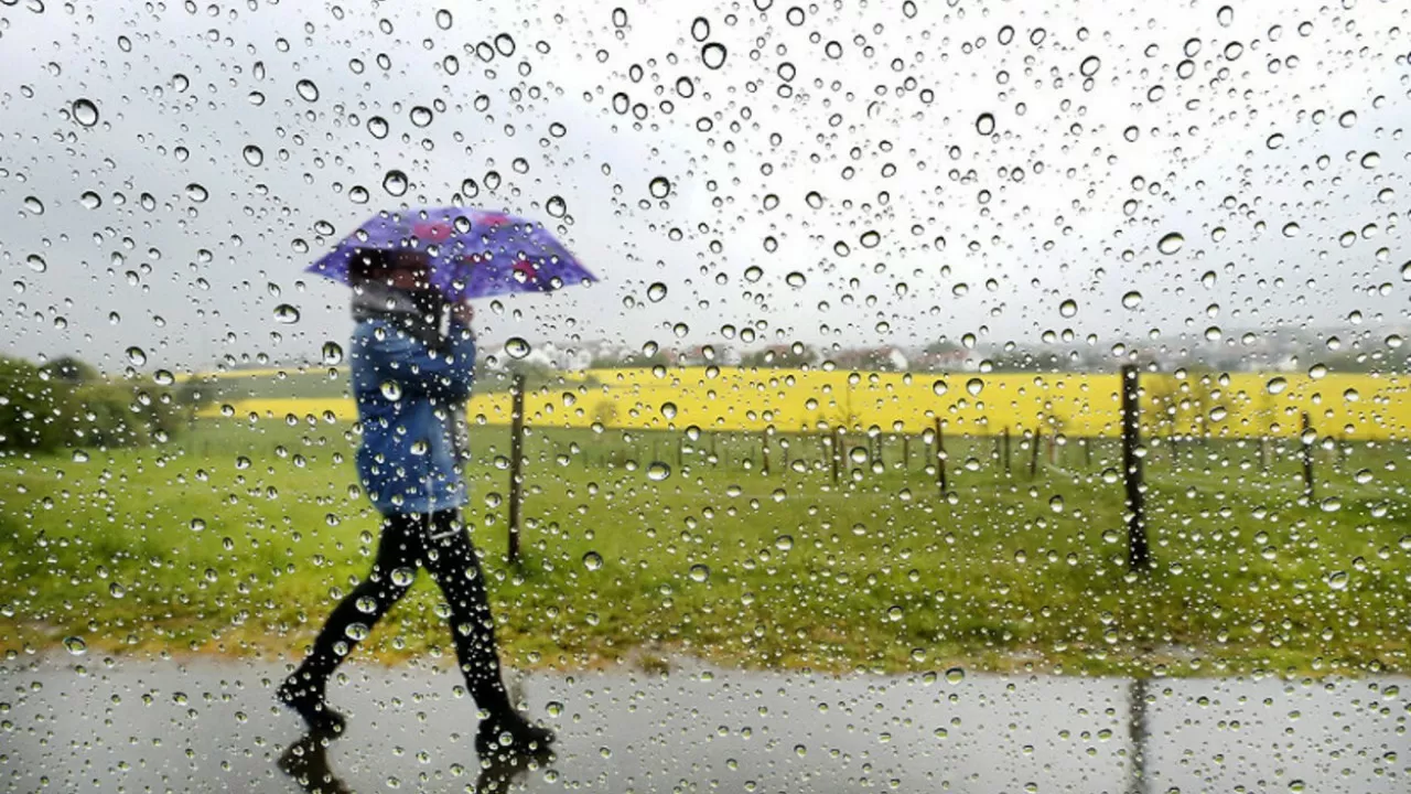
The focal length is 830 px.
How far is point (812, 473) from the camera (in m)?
2.86
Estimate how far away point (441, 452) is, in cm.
283.0
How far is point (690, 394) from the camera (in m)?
2.80
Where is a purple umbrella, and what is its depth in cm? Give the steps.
Pixel: (464, 251)
Endpoints: (341, 240), (594, 277)
Apparent span = sqrt((594 - 341)^2 + (277 - 240)^2) = 256 px
Actual span ≈ 84.0 cm
Distance = focal length * actual span / apparent span = 830 * 84.0 / 256 = 272.3 cm
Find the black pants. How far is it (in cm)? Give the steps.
Pixel: (396, 581)
Endpoints: (333, 609), (488, 601)
Apparent span = sqrt((488 - 333)^2 + (609 - 601)^2) = 155 px
Actual span ≈ 53.7 cm
Distance = focal length * actual span / apparent span = 830 * 53.7 / 155 = 287.6 cm
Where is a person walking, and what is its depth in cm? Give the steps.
Pixel: (413, 492)
Endpoints: (401, 255), (482, 754)
Apparent span = sqrt((482 - 401)^2 + (754 - 255)^2) = 506 px
Actual span ≈ 171.6 cm
Distance = focal length * actual span / apparent span = 830 * 171.6 / 506 = 281.5 cm
